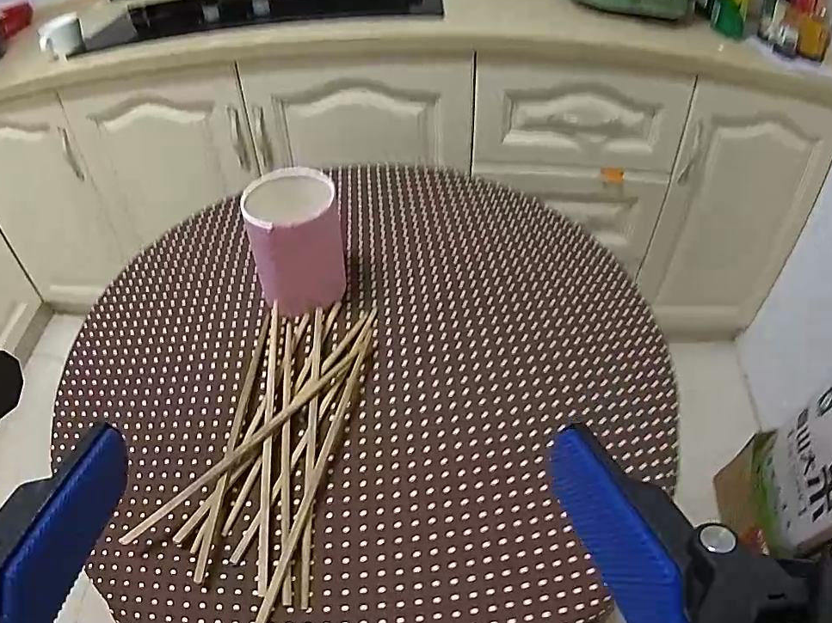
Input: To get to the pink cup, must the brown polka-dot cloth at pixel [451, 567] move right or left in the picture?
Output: left
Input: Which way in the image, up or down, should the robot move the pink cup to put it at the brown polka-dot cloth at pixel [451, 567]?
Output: down
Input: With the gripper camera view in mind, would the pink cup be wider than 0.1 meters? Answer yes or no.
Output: no
